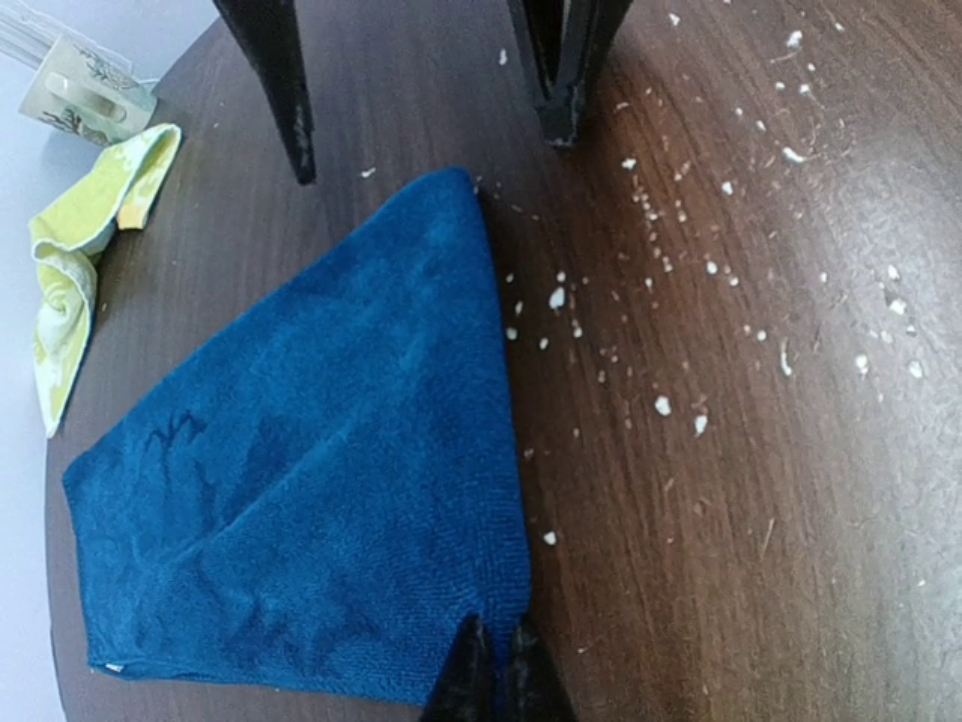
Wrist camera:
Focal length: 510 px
The distance from the gripper fingertips to the blue cloth at (295,518) is what in mm?
About 84 millimetres straight-line.
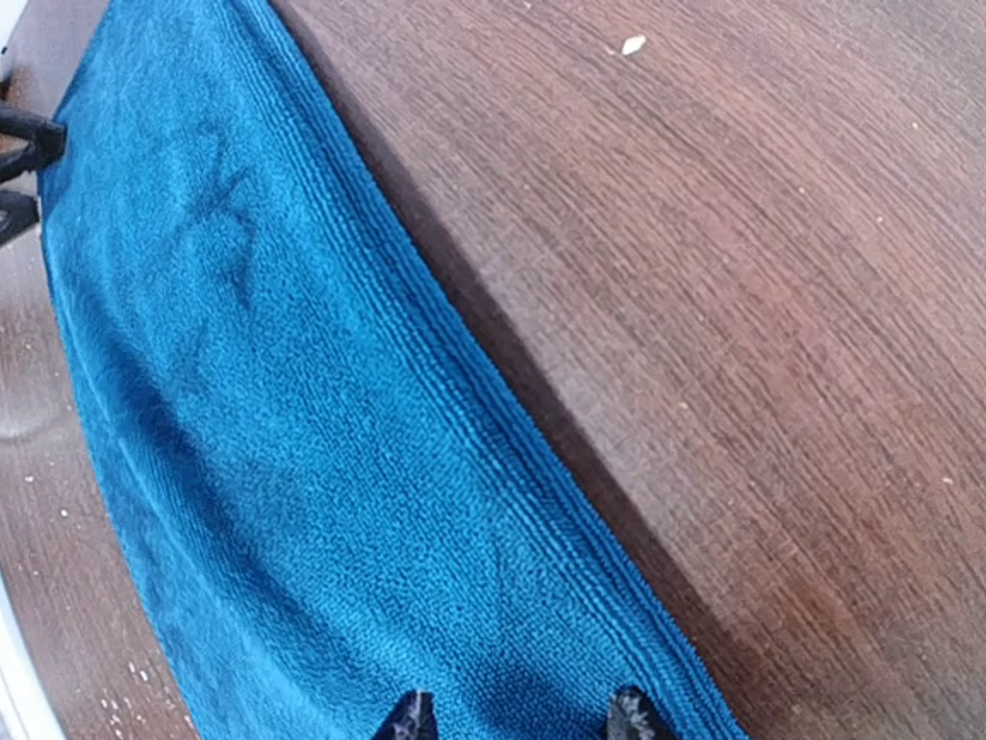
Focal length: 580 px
The distance from the gripper fingertips to the blue cloth at (352,528) is what in mm?
About 51 millimetres straight-line.
